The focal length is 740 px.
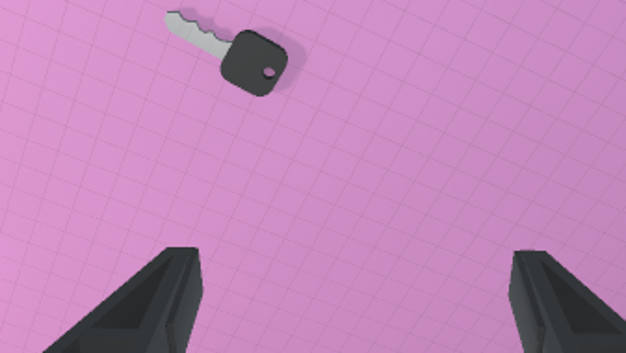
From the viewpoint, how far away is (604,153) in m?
0.252

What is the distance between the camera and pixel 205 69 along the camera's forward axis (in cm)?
24.2

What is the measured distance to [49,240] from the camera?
27.8 centimetres

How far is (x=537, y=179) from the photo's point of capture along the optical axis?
0.258m

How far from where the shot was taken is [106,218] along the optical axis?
273 millimetres

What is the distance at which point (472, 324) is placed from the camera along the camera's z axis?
29.2cm

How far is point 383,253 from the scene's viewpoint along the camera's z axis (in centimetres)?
27.6

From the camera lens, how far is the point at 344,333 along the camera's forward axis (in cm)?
29.7

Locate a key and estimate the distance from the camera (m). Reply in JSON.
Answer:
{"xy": [236, 54], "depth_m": 0.236}

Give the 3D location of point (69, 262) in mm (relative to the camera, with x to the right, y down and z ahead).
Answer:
(-91, 32, 283)

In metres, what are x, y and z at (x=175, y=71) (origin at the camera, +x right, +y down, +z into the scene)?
(-0.044, -0.034, 0.243)
